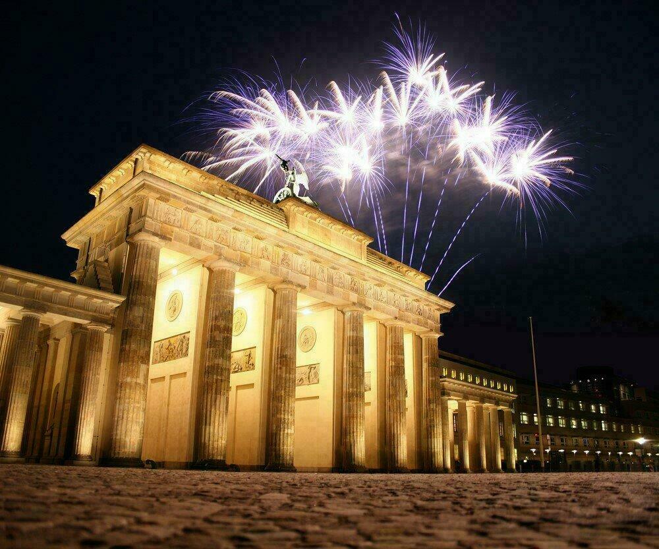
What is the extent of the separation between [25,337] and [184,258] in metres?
9.45

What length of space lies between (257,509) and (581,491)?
241 inches

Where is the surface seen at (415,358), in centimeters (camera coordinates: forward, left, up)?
(3925, -625, -608)

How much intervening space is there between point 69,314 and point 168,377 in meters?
7.28

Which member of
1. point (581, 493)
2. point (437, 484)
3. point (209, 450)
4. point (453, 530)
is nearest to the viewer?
point (453, 530)

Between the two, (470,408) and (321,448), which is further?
(470,408)

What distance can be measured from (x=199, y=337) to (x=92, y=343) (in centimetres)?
538

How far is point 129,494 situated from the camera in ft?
20.3

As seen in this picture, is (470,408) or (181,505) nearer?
(181,505)

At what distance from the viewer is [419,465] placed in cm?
3678

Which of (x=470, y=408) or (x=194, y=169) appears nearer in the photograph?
(x=194, y=169)

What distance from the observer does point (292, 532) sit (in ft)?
12.8

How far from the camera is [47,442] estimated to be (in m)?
22.5

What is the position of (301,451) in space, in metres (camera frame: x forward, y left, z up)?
(33.16, 1.72, -10.84)

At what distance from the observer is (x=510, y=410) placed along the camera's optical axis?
56.2 m

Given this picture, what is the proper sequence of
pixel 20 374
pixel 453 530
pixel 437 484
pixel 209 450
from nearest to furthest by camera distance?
pixel 453 530, pixel 437 484, pixel 20 374, pixel 209 450

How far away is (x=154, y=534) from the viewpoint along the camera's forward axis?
11.6ft

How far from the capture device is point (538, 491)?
28.2 ft

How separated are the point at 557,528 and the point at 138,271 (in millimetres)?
21778

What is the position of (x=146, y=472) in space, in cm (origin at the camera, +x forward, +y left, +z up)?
(1492, 505, -546)

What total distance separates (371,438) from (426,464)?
15.4 ft

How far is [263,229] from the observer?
2808cm

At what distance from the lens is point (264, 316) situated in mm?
29844
